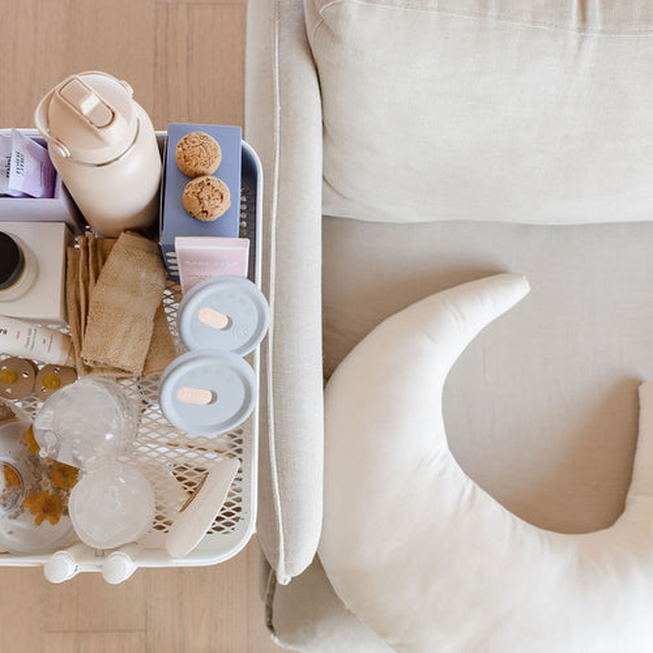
need width of the burlap napkin @ (124,306)
(in cm) A rough figure will do. ~7 centimetres
What's the biggest dimension of the burlap napkin @ (124,306)? (in cm) A rough figure will do. ~14 centimetres
